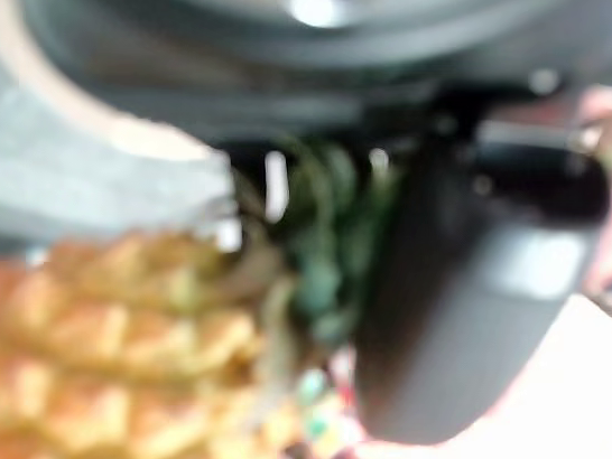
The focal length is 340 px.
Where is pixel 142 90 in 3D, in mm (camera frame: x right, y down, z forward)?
(-24, -21, 55)

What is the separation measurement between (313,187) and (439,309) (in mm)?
39

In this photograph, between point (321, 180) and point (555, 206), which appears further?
point (321, 180)

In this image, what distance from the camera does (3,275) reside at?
0.077 metres

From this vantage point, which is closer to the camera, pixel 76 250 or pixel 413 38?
pixel 413 38

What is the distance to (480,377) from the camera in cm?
5.9

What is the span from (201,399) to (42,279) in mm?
43

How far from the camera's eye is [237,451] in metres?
0.077

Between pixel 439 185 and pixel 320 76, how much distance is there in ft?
0.076

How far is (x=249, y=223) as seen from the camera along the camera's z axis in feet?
0.305

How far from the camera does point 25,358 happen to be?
0.066 m

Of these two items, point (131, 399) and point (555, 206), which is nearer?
point (555, 206)

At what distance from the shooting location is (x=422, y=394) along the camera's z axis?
6.5cm

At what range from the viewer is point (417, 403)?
0.067 metres

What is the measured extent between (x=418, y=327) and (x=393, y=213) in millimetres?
21

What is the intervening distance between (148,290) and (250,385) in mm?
33

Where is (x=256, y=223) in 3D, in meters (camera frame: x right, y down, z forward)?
(-0.013, -0.001, 0.093)

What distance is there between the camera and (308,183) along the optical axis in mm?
78

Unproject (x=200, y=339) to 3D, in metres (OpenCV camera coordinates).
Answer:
(-0.024, 0.025, 0.077)

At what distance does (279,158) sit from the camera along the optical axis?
7.9 centimetres
